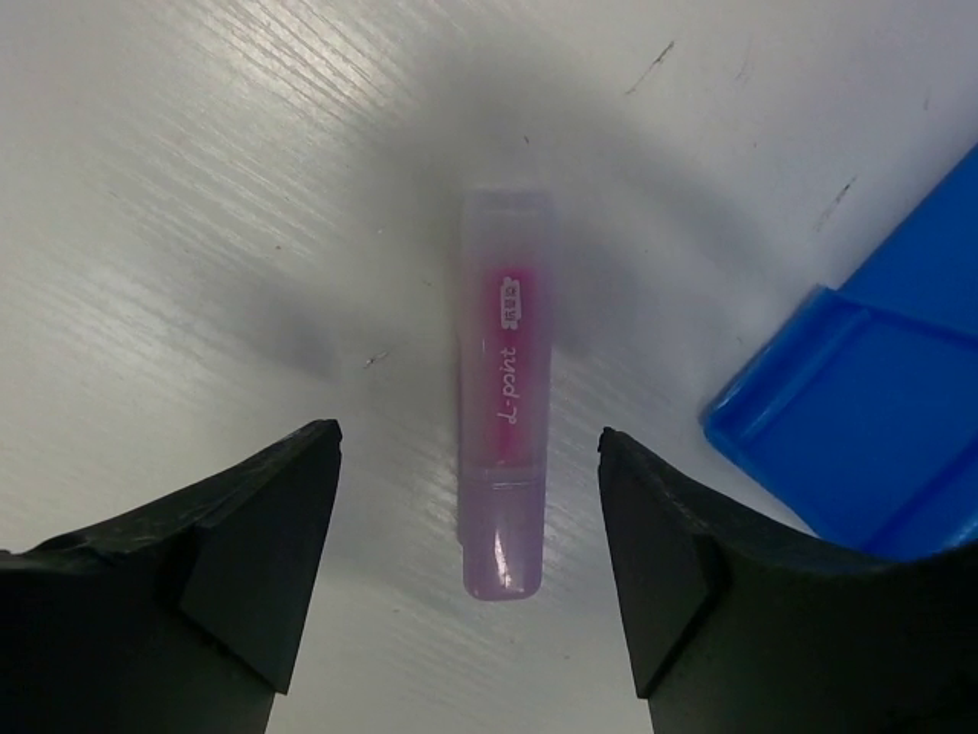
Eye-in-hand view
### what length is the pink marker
4.6 in

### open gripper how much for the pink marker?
0.9 in

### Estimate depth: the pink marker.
5.8 in

